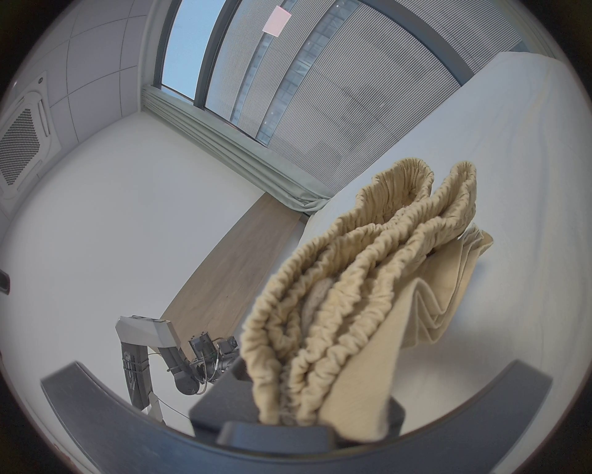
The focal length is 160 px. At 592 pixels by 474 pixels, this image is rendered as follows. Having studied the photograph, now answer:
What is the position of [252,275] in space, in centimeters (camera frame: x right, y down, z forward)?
(-28.3, 24.7, 102.3)

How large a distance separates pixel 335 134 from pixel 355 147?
17.4 cm

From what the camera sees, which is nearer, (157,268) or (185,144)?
(157,268)

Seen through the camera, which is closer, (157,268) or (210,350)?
(210,350)

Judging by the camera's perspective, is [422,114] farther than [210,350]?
Yes

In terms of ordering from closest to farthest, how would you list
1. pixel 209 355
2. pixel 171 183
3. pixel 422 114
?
pixel 209 355 → pixel 422 114 → pixel 171 183

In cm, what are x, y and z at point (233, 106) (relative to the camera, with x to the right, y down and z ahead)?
(-53.8, -114.8, 111.0)

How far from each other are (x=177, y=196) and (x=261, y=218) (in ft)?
2.281

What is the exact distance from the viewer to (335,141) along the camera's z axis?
42.24 inches

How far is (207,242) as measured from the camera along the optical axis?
102.6 centimetres

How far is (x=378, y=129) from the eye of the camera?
0.894 m

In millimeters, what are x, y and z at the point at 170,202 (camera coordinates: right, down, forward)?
(-936, -267, 1007)

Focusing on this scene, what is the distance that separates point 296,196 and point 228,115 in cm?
99.4

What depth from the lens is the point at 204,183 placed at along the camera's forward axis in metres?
1.212

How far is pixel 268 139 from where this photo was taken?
4.081 feet

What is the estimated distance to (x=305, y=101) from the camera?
3.065ft

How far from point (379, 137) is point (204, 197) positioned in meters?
1.382

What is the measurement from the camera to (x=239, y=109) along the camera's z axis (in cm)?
112.0

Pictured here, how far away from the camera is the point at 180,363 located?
0.257 m

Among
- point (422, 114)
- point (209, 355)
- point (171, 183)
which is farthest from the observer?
point (171, 183)

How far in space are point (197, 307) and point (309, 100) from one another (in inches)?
60.45

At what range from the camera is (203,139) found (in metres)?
1.206

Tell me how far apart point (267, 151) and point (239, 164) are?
289 millimetres
